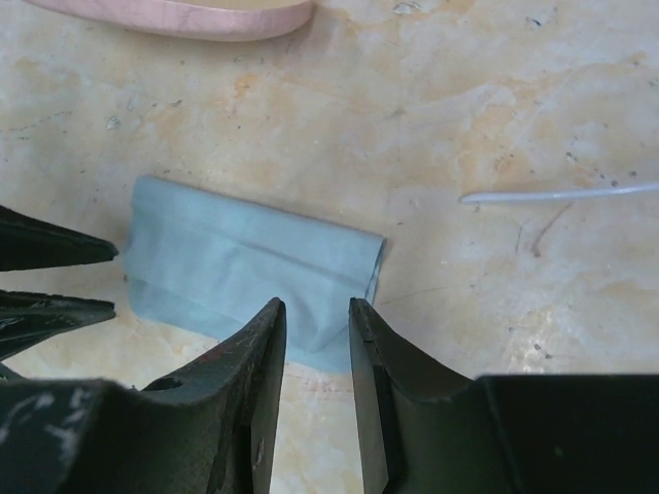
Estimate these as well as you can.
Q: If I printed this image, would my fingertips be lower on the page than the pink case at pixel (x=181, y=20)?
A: Yes
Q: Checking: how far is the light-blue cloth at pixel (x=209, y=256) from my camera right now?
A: 21.1 cm
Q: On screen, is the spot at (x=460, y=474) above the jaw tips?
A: No
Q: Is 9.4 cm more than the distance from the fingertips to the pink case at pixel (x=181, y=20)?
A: No
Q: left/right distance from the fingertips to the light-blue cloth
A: 5.9 cm left
